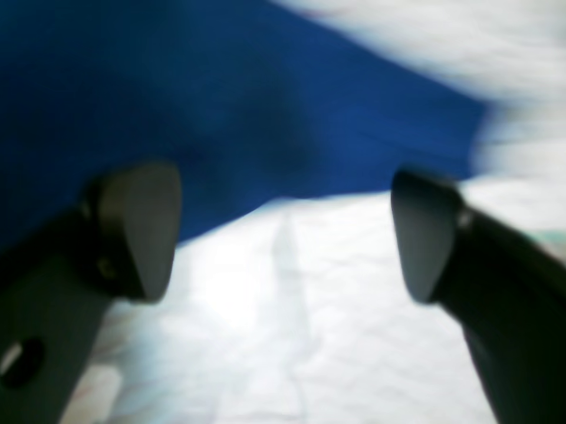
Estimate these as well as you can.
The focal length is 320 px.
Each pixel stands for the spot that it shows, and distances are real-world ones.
Between the point at (236, 211) and the point at (261, 296), the distance is 6cm.
The depth of the point at (236, 211) is 21cm.
Between the point at (328, 287) and the point at (392, 272), the distance is 5cm.
Seen from the camera, the point at (392, 272) lies at a depth of 25cm.
Measured from the camera, the point at (483, 152) is 27cm away.
